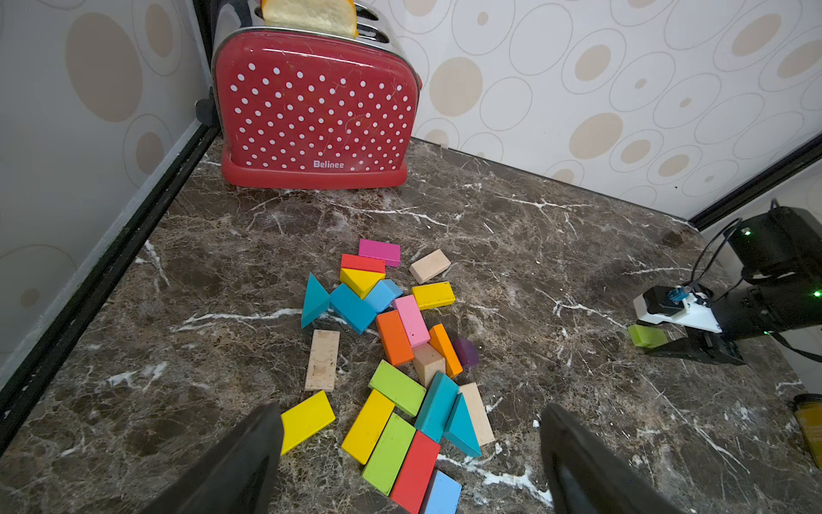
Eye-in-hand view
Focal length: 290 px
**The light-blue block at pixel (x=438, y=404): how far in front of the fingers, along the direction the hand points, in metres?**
Still 0.15 m.

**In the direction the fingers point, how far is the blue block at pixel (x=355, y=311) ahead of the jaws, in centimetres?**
Around 23 cm forward.

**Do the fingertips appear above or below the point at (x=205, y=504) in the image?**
The fingertips appear above the point at (x=205, y=504) in the image.

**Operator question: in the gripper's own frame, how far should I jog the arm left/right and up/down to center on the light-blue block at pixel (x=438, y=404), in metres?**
You'd move 0.03 m right and 0.19 m down.

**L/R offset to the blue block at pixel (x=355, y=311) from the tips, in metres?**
It's 0.06 m left.

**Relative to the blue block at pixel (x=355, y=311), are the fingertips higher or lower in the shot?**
The fingertips are lower in the shot.

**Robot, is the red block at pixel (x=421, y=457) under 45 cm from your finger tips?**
yes

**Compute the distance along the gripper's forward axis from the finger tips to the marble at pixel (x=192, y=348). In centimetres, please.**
16 cm from the fingertips.

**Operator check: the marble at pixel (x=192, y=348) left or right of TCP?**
Going by the photo, left.

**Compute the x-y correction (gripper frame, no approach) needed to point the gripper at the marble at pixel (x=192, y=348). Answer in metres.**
Move the gripper 0.22 m left and 0.13 m down.

